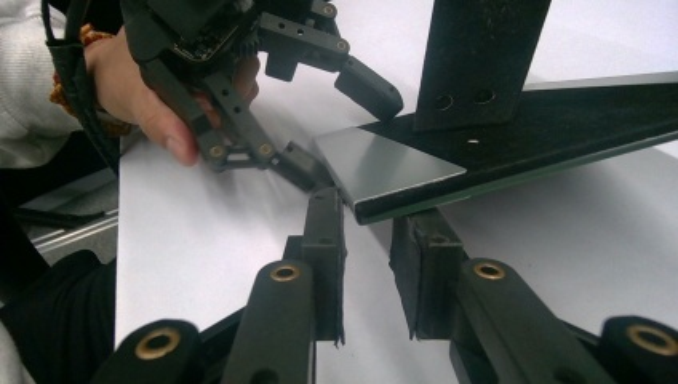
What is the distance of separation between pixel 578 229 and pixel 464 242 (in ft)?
0.17

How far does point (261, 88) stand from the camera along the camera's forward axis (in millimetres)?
298

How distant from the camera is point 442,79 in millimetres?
138

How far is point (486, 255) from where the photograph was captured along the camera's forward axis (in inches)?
6.12

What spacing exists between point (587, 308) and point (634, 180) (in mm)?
85

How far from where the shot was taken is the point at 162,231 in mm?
192

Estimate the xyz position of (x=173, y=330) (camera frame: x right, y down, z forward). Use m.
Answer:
(-0.028, 0.024, 0.059)

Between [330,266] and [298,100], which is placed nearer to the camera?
[330,266]

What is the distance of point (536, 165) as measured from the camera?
0.297 feet

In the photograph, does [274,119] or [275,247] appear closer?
[275,247]

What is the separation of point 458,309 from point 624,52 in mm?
301

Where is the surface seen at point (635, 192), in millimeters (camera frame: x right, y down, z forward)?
(146, 1, 170)

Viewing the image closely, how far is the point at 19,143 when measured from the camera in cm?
25.7

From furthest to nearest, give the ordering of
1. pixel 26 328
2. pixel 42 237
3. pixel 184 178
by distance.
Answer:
pixel 42 237, pixel 26 328, pixel 184 178

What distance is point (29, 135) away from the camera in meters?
0.26

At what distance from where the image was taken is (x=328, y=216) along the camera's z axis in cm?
8.5

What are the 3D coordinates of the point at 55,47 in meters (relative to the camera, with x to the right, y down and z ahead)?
(-0.157, -0.080, 0.192)

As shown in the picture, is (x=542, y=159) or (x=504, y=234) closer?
(x=542, y=159)

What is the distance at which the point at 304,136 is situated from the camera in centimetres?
23.9

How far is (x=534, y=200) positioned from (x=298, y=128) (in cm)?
15.5

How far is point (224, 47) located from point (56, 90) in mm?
129

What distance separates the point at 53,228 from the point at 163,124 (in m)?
1.15

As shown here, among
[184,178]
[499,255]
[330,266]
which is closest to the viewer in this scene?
[330,266]
